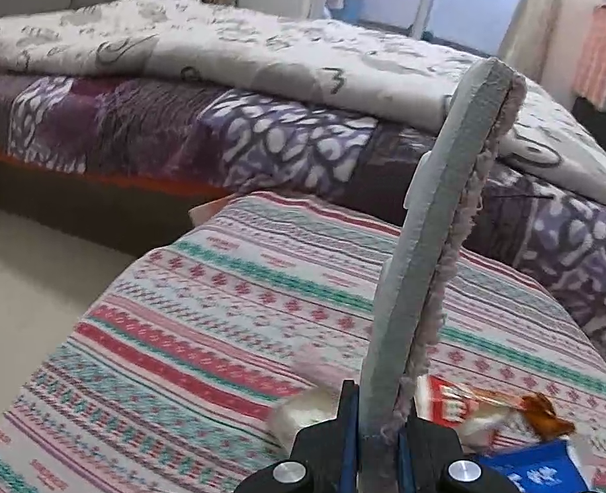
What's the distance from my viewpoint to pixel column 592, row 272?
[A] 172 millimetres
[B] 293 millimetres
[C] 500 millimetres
C
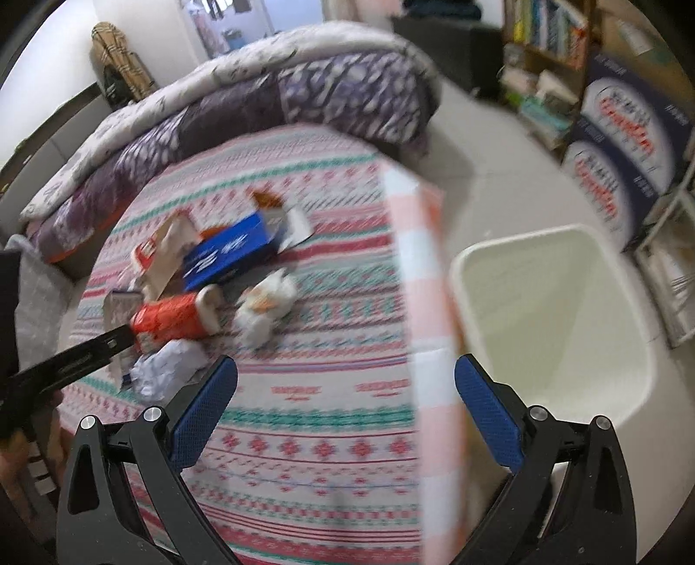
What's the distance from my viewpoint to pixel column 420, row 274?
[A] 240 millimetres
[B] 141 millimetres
A
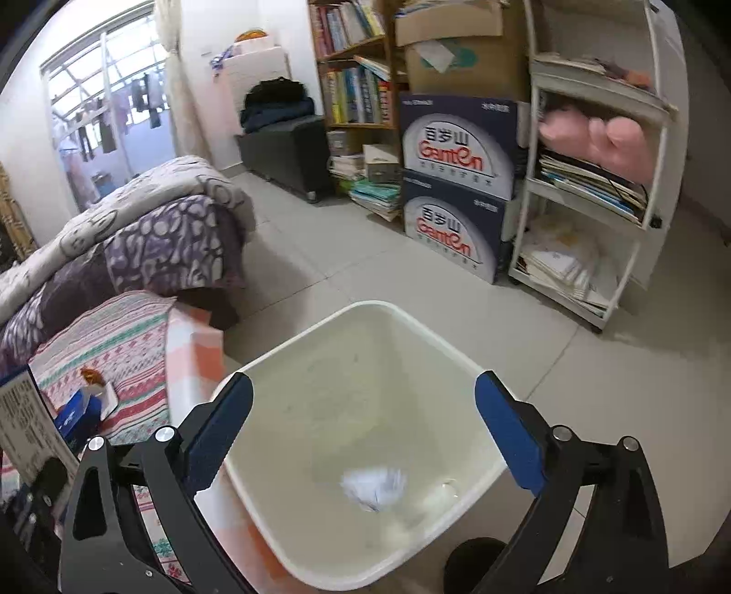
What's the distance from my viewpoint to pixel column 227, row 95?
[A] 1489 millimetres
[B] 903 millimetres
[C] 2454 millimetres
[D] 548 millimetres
A
